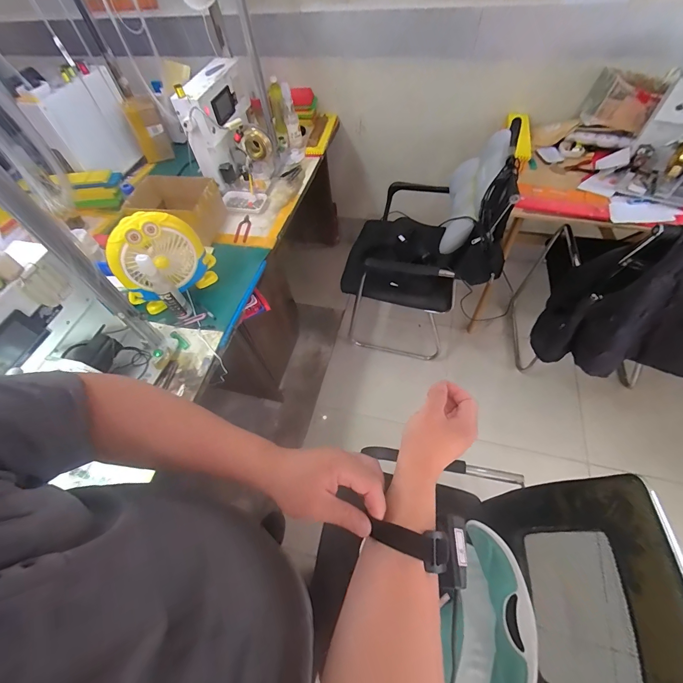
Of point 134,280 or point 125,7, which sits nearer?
point 134,280

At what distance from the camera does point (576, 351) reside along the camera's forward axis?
1.12 metres

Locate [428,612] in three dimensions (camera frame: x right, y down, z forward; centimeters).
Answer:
(7.7, 24.2, 29.5)

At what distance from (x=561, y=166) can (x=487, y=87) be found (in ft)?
1.70

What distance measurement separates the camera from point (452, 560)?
34.9 centimetres

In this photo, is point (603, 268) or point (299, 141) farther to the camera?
point (299, 141)

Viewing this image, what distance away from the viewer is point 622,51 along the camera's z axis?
1.25 m

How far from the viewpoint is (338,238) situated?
2.15 meters

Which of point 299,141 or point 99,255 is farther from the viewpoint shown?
point 299,141

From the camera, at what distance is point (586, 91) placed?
4.459 feet

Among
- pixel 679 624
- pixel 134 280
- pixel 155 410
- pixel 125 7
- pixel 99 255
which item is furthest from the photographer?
pixel 125 7

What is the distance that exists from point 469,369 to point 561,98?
1233 mm

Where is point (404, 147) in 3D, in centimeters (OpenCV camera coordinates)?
(33.5, -102.4, 174.7)

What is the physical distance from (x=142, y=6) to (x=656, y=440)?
2.89m

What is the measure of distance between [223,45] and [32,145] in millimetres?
925

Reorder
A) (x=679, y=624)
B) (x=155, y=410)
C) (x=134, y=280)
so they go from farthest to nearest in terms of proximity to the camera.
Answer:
(x=134, y=280) → (x=679, y=624) → (x=155, y=410)

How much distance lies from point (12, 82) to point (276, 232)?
928mm

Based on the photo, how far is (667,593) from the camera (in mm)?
454

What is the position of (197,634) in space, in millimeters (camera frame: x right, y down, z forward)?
(-104, 211, 239)

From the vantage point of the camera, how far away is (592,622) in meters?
0.69

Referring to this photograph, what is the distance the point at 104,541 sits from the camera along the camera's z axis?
0.730 feet

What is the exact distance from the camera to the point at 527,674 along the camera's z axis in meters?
0.56

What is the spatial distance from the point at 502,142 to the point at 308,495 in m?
1.23
